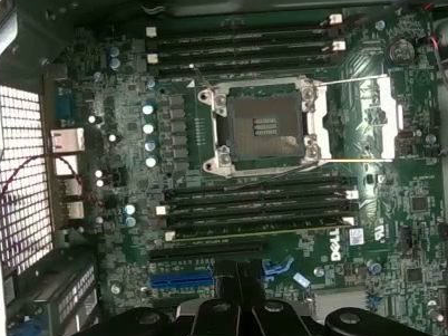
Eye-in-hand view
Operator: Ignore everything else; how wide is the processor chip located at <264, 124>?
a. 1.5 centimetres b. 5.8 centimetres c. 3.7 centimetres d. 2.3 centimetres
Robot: b. 5.8 centimetres
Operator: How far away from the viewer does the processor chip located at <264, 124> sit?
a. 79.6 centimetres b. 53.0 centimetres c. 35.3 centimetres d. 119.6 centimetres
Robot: c. 35.3 centimetres
